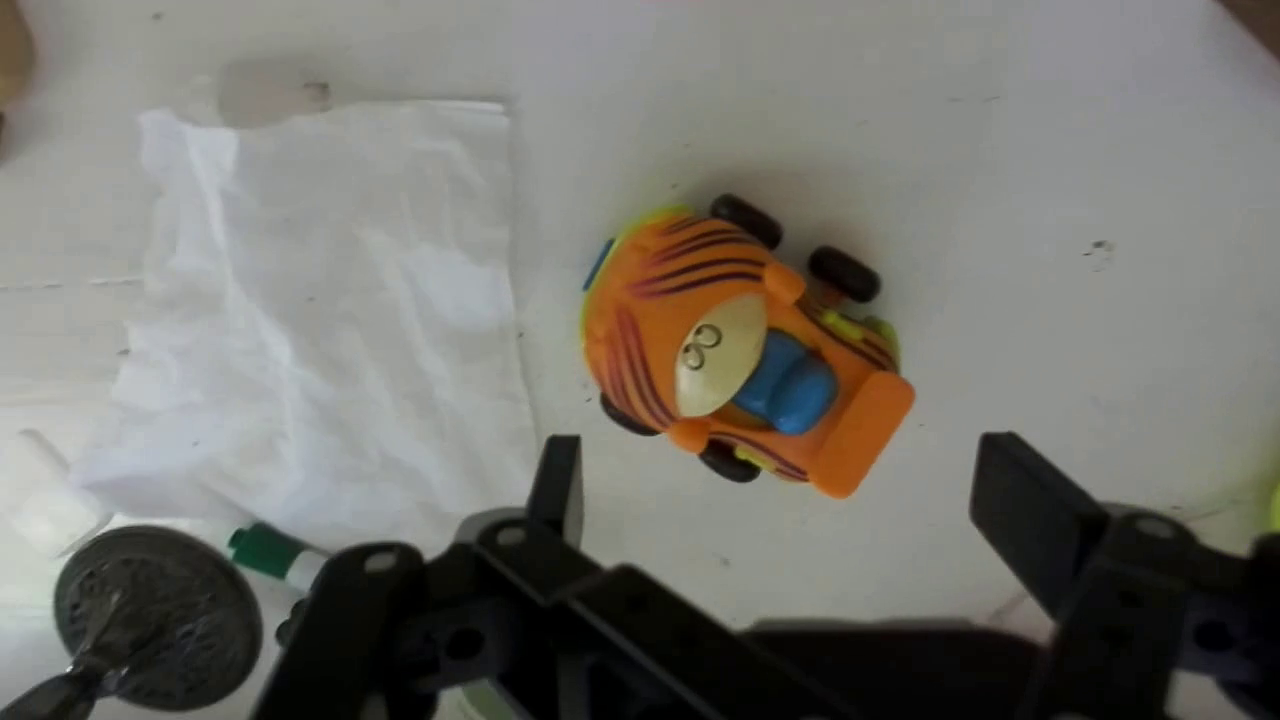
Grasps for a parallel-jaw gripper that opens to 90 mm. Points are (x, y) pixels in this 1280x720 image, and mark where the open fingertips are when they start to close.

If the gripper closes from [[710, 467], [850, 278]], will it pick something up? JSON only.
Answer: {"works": true}

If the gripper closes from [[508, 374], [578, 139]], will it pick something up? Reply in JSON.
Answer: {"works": false, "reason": "misses"}

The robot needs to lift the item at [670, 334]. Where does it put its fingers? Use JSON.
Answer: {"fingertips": [[668, 452], [809, 245]]}

